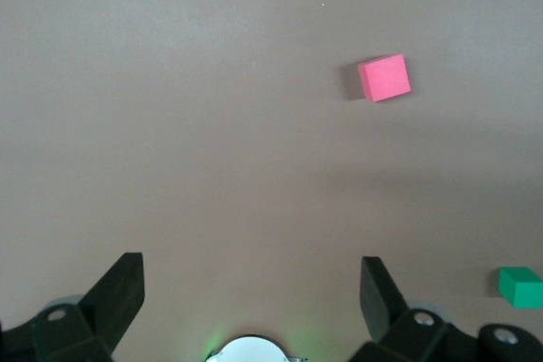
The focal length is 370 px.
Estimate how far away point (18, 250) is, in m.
0.72
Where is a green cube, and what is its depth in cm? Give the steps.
Position in the image: (522, 287)
Endpoints: (522, 266), (522, 308)
Span in the image = 308 - 266 = 42 px
Actual span ~ 7.1 cm
Depth = focal length * actual span / span in the image = 370 * 7.1 / 42 = 62.5 cm
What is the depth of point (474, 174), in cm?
64.9
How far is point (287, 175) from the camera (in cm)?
66.4
